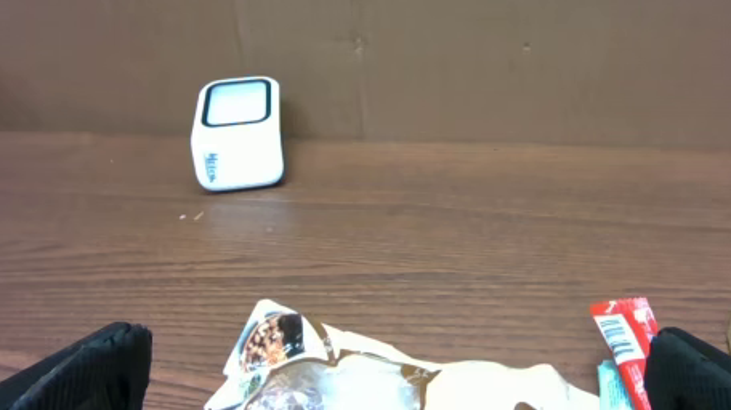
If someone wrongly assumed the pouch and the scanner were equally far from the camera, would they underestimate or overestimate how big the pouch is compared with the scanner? Overestimate
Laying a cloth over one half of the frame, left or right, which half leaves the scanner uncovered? Right
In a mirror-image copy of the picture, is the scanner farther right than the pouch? Yes
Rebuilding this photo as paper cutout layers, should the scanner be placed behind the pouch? Yes
